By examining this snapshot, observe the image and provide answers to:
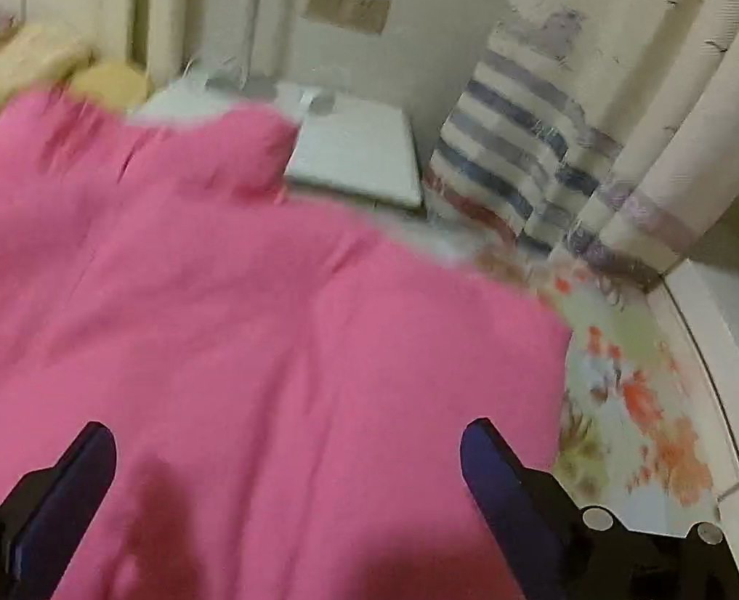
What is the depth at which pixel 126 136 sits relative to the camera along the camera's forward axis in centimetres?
27.3

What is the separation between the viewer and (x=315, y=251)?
0.219 meters

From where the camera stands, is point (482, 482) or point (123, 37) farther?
point (123, 37)

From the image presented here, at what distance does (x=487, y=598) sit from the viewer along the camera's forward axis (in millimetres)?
124

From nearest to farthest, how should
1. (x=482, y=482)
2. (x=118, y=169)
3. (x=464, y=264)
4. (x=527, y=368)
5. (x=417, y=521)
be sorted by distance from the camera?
(x=482, y=482), (x=417, y=521), (x=527, y=368), (x=118, y=169), (x=464, y=264)

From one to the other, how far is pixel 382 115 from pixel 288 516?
2.947 ft

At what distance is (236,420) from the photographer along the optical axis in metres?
0.150

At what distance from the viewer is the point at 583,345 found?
1.053ft

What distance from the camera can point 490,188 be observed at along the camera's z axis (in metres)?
0.722

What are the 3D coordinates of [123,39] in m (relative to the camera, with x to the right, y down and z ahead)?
(-0.532, -0.607, 0.788)

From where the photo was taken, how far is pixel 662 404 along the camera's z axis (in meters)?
0.303

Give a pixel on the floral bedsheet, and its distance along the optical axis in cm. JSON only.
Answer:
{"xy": [635, 405], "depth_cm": 29.3}

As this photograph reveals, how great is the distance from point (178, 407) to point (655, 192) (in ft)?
1.235

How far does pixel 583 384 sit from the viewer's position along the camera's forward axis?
0.291 meters

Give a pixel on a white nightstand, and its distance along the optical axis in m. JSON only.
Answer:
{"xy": [359, 151], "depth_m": 0.749}

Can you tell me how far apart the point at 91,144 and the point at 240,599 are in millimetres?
303

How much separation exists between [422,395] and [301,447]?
4.9 centimetres

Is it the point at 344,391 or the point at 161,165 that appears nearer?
the point at 344,391

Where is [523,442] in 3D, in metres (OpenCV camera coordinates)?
(0.065, 0.057, 0.172)
